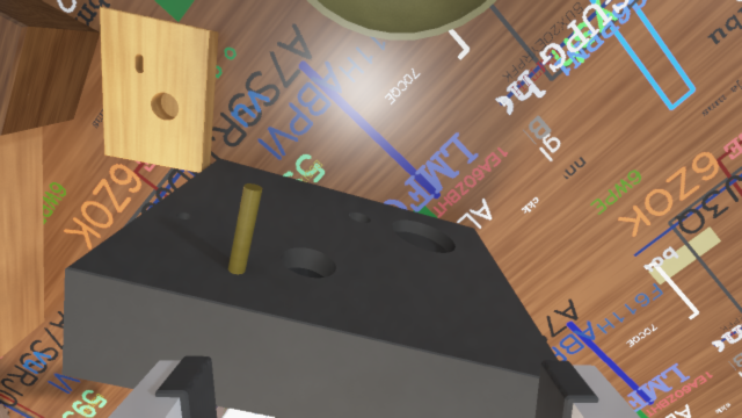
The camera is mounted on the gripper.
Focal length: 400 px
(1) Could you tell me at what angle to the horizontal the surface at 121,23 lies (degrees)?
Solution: 0
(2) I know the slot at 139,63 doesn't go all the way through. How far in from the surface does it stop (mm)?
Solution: 7
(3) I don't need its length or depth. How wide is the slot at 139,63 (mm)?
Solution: 4
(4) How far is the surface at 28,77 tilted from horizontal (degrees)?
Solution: 90
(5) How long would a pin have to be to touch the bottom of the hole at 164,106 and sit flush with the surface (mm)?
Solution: 12
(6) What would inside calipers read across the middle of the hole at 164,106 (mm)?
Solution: 15
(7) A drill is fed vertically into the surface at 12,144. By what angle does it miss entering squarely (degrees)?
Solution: 90
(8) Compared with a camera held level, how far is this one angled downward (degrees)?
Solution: 69
